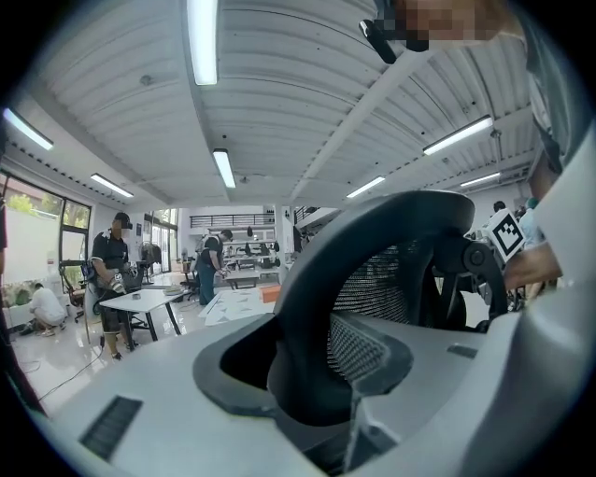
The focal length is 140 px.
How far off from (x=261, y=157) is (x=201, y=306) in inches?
134.80

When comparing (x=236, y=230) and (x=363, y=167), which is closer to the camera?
(x=363, y=167)

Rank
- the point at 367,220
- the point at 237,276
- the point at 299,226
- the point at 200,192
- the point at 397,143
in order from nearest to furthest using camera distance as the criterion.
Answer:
the point at 367,220
the point at 397,143
the point at 237,276
the point at 200,192
the point at 299,226

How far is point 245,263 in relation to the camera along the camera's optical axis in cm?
419.7

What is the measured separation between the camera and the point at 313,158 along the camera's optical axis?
250.5cm

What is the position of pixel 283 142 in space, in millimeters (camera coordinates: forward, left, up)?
(2026, 237, 1566)

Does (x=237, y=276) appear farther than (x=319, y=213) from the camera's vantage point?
No

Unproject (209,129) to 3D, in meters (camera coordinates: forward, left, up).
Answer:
(1.490, 1.235, 1.531)

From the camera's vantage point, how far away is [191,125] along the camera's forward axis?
132.4 centimetres

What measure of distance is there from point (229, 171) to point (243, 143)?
51.1 centimetres

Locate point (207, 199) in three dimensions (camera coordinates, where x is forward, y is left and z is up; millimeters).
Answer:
(3696, 2669, 1166)

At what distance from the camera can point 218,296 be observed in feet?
3.463

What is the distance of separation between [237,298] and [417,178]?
4.869 meters

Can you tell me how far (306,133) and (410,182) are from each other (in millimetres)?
3507

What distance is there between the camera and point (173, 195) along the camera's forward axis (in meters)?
3.171

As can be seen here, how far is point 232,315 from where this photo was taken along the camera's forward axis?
721 mm

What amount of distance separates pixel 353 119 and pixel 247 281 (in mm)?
3236

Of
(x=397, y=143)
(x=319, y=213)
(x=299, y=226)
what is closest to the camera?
(x=397, y=143)

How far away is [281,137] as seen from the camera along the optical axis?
192.1cm

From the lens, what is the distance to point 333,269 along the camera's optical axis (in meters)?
0.106

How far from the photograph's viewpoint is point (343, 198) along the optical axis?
474.6 centimetres

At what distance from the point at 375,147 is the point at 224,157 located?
99.05 inches

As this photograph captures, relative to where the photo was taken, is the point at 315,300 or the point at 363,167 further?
the point at 363,167
